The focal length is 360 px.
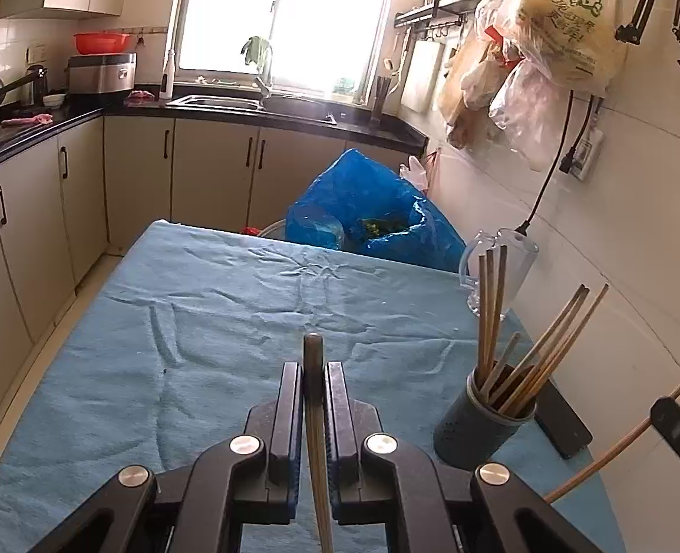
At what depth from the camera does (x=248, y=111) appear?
4.550 ft

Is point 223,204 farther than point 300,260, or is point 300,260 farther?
point 223,204

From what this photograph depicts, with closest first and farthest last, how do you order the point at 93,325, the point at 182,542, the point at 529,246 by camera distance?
1. the point at 182,542
2. the point at 93,325
3. the point at 529,246

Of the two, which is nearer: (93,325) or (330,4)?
(93,325)

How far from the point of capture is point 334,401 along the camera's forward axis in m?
0.102

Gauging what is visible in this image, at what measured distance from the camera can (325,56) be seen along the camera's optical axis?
1.788m

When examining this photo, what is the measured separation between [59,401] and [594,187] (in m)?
0.910

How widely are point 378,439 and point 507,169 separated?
984 mm

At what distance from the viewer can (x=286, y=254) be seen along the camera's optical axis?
625 millimetres

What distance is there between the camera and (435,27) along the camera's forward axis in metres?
1.332

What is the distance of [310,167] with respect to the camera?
4.952ft

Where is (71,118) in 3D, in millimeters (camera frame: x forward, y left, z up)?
(991, 999, 606)

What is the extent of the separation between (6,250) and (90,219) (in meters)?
0.624

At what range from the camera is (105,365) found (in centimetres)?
33.3

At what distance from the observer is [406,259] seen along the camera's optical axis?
0.760 m

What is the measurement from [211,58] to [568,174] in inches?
76.19

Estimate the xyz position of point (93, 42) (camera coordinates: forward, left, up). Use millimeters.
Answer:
(1210, 1201, 1191)

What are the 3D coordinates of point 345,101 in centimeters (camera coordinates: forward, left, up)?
(190.3, -4.5, 100.2)

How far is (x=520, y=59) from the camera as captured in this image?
665 millimetres

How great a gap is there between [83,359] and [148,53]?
1.957 metres

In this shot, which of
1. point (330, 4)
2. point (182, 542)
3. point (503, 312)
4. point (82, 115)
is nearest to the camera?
point (182, 542)

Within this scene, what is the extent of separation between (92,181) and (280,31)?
1.288 metres

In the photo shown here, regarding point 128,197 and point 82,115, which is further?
point 128,197
